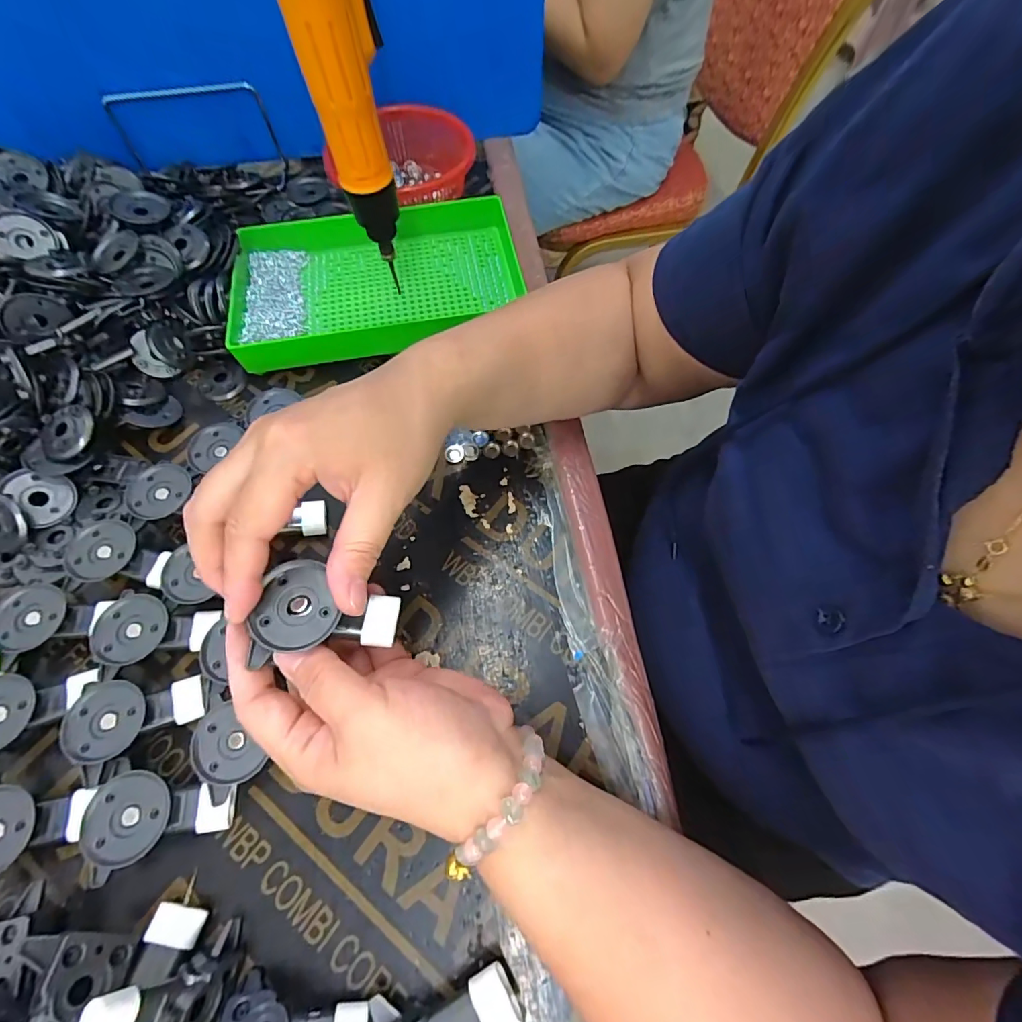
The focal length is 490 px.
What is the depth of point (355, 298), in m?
0.42
